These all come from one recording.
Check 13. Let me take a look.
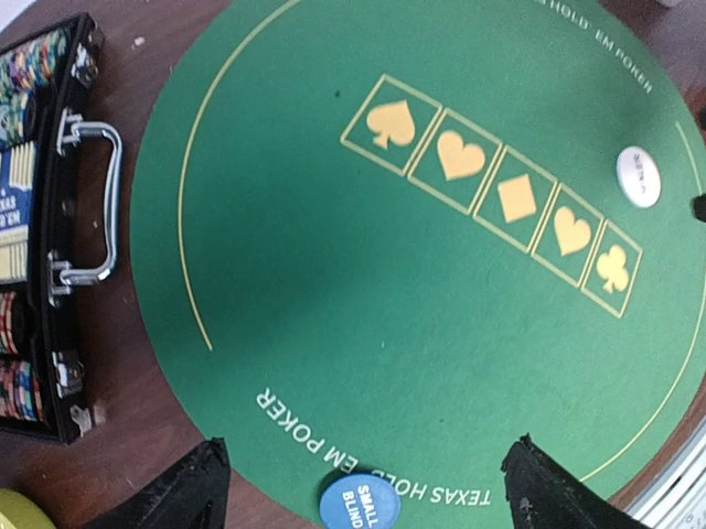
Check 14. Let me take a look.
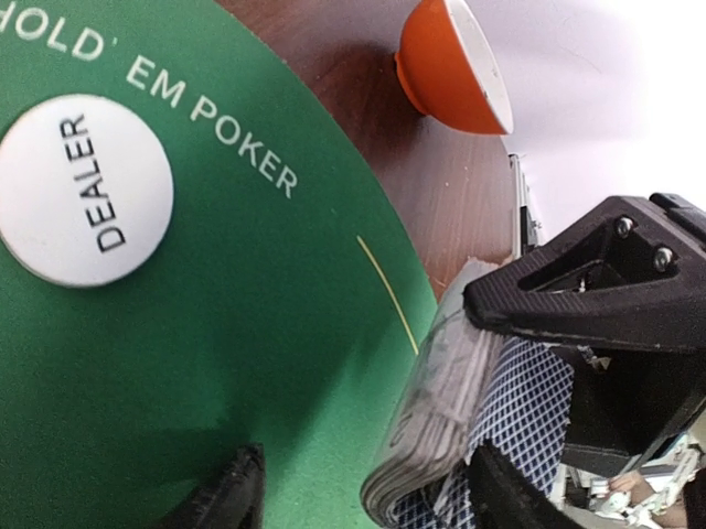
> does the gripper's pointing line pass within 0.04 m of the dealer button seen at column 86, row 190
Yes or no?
no
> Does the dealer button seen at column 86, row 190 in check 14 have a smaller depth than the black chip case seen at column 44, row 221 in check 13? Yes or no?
yes
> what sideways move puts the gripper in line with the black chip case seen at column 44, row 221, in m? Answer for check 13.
0.192 m left
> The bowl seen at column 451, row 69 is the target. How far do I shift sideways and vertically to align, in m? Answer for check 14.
0.046 m right / 0.115 m up
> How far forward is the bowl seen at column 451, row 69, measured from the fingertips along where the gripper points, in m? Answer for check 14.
about 0.155 m
